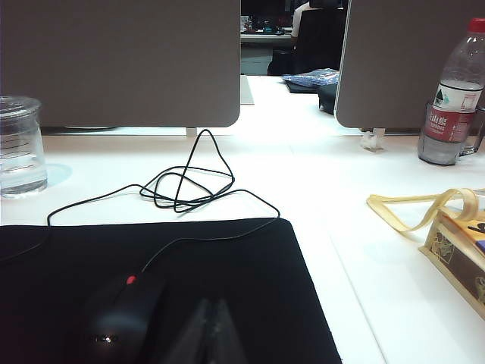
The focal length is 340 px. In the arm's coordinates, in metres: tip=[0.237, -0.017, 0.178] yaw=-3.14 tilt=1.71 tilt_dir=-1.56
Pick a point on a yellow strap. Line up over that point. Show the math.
Yellow strap: at (469, 204)
Going straight down, the gripper lands: below the picture
Offset right in the picture ≈ 0.222 m
Offset up in the picture ≈ 0.232 m
Picture right, in the arm's axes = (cos(yaw), sin(yaw)) = (cos(-3.14), sin(-3.14)) = (-1.000, -0.002)
Picture up, in the arm's axes = (-sin(yaw), cos(yaw)) = (0.002, -1.000)
Move = offset right × picture right + offset up × picture up = 0.222 × (-1.000, -0.002) + 0.232 × (0.002, -1.000) = (-0.222, -0.232) m
Target = tip + move = (0.237, -0.017) + (-0.222, -0.232) = (0.015, -0.249) m
Length of the move = √((-0.222)² + (-0.232)²) = 0.321 m
Lined up already (within 0.02 m)? 0.321 ≥ 0.02, so no
